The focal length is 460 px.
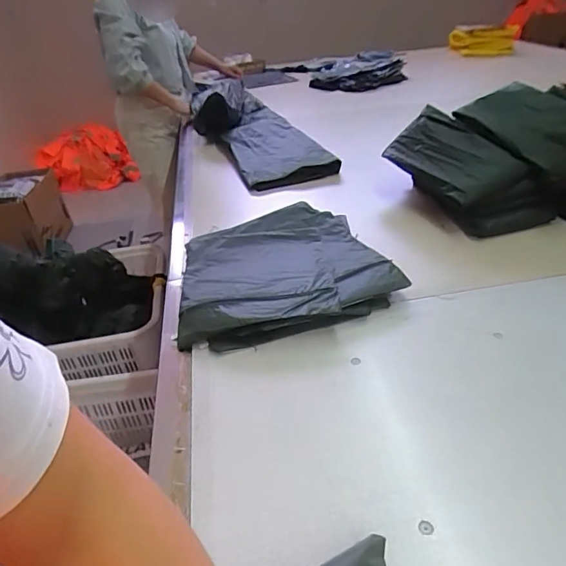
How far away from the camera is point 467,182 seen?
92.9 cm

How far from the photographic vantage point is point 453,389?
61.2 centimetres

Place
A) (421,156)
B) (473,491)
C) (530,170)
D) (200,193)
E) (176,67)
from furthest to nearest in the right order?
(176,67) → (200,193) → (421,156) → (530,170) → (473,491)

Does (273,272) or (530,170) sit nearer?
(273,272)

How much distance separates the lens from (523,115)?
38.54 inches

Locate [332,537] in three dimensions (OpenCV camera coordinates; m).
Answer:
(0.050, 0.255, 0.455)

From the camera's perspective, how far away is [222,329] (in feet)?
2.286

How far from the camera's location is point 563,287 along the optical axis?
0.755 meters

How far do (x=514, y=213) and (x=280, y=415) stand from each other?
66.6 centimetres

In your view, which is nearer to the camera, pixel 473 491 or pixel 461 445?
pixel 473 491

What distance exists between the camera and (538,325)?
681mm

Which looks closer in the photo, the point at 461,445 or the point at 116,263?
the point at 461,445

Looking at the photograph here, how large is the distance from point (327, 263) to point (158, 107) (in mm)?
1170

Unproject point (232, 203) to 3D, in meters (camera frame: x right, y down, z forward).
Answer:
(-0.127, -0.199, 1.140)

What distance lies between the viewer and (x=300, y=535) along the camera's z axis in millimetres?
459

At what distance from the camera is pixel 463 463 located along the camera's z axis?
0.525 metres

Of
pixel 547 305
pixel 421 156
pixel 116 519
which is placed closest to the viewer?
pixel 116 519

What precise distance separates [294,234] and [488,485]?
0.588m

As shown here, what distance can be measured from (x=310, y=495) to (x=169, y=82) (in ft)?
5.467

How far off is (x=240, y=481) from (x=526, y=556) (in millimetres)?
297

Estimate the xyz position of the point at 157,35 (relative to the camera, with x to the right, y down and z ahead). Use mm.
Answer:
(-432, -855, 1570)

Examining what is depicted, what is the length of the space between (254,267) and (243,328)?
18.7 cm

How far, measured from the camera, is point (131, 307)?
1.769 metres
